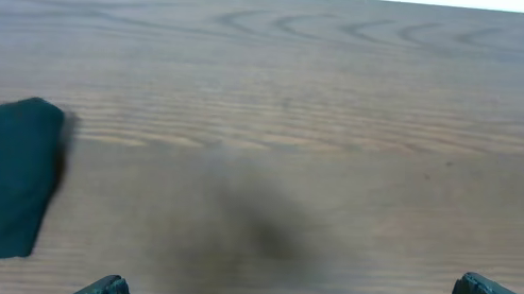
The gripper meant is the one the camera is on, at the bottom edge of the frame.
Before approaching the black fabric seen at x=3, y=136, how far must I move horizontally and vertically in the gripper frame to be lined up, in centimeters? Move the gripper 26.4 cm to the left and 3.7 cm down.
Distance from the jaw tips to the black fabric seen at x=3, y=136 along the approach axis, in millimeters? I'd say 222 mm.
